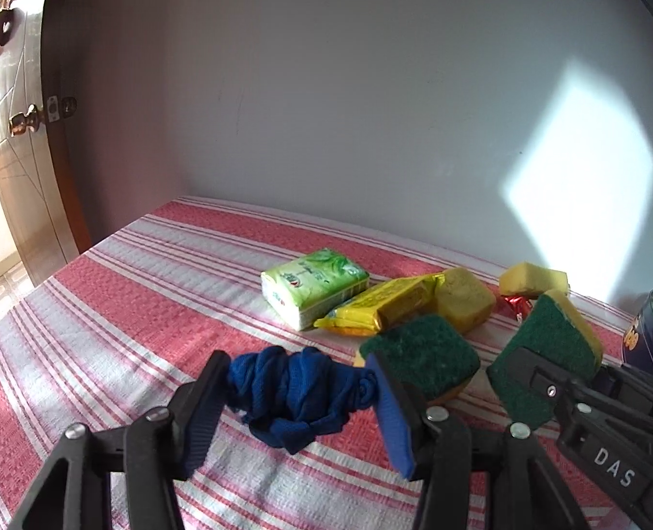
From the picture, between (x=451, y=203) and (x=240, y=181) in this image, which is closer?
(x=451, y=203)

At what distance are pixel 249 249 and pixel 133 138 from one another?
38.5 centimetres

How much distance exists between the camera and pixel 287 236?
0.327m

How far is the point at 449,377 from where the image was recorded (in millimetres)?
144

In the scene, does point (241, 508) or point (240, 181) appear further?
point (240, 181)

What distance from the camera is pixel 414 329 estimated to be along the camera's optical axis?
0.566 ft

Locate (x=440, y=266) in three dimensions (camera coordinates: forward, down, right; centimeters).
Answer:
(30.2, 0.0, 12.2)

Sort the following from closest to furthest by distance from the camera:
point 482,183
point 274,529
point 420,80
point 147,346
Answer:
point 274,529, point 147,346, point 420,80, point 482,183

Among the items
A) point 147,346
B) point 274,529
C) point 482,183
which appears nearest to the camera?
point 274,529

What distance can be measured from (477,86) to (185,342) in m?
0.367

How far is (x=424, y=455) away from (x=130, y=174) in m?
0.636

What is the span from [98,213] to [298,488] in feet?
2.573

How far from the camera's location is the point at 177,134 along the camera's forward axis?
404 millimetres

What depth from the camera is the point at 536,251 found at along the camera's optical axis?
0.304m

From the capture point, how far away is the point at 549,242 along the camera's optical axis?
0.291 m

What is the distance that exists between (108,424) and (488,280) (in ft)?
1.169

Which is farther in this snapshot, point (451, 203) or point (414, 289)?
point (451, 203)

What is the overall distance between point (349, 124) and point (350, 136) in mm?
14

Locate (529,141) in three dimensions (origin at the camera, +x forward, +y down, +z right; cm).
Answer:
(25.1, -13.9, 22.8)

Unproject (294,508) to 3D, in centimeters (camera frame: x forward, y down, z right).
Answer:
(10.5, 11.5, -1.2)

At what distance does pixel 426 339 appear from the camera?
166 millimetres

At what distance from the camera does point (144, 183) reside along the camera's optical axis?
48.1cm

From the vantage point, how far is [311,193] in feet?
1.254
